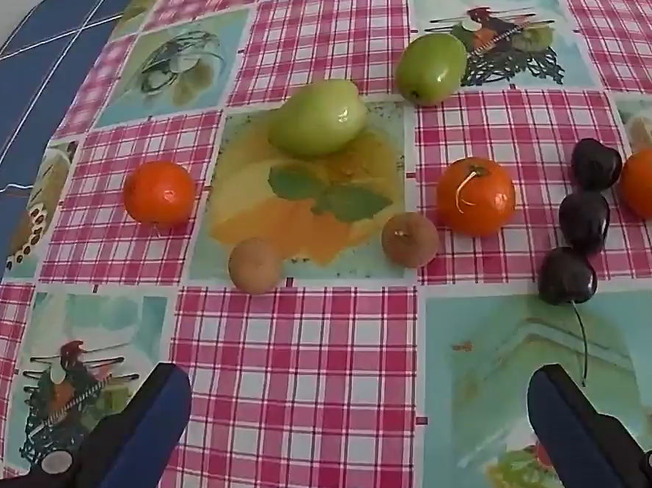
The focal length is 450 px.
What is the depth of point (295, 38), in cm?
30.6
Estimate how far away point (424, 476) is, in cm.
16.7
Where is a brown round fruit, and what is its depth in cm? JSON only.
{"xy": [409, 236], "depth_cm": 19.4}
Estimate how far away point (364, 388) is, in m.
0.189
